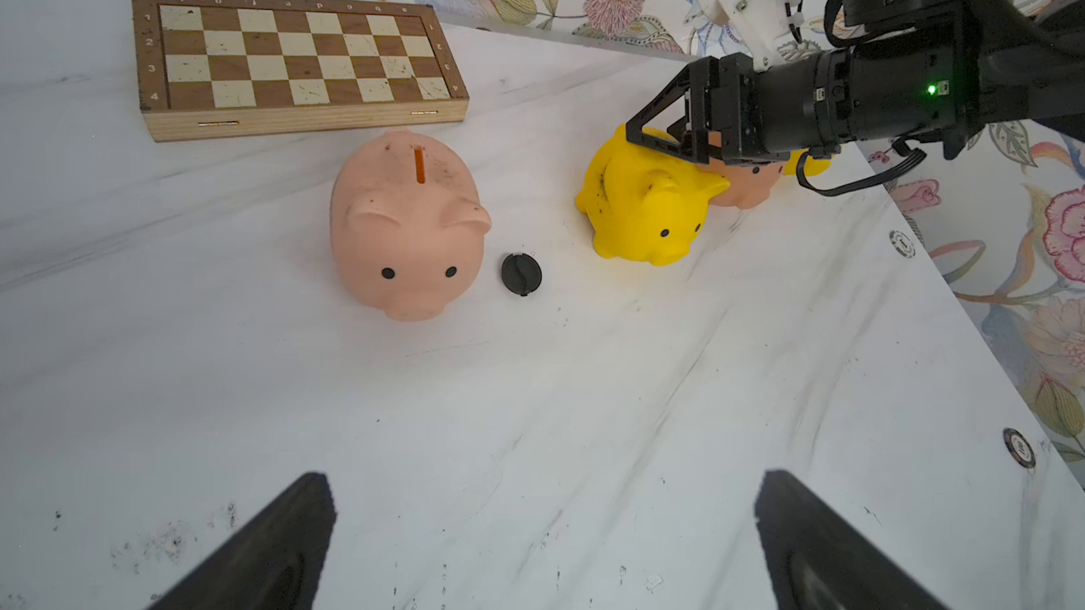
will need to grip the peach-pink piggy bank at <405, 225>, how wide is it
(in centimetres)

That'd be about 9.8cm.

distance from the loose black plug at <521, 274> to the peach-pink piggy bank at <405, 225>? (in centimetres)

They're about 14.0cm apart.

The peach-pink piggy bank at <405, 225> and the loose black plug at <521, 274>: which of them is farther from the lens?

The loose black plug, I'd say.

